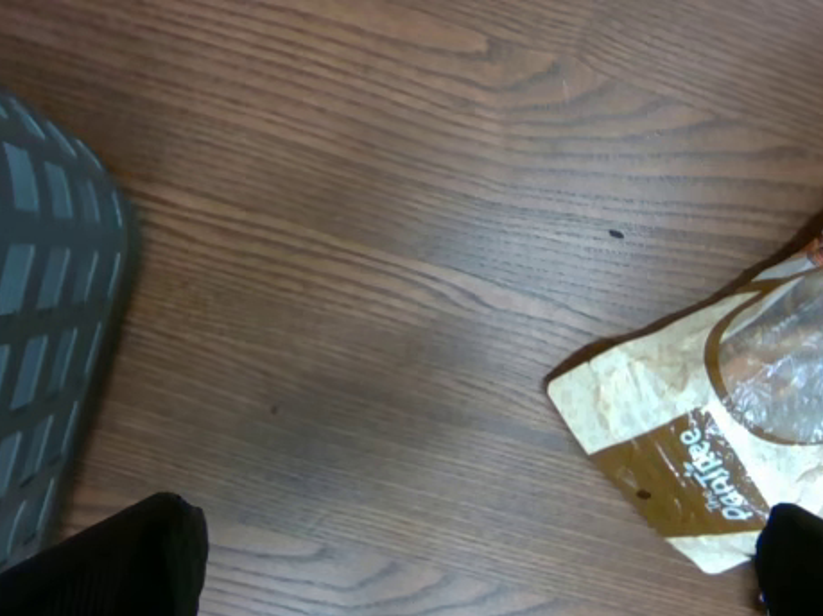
In this wrist-cam shot, should you move up or down to point straight at the grey basket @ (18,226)? Reply in plain English.
Answer: Move up in the image.
Quick check: fingertips to the grey basket, along the approach axis, how far (cm)? Reply in plain English.
Answer: The grey basket: 11cm.
So is the grey basket left of the fingers, or right of them? Reply in plain English.
Answer: That's left.
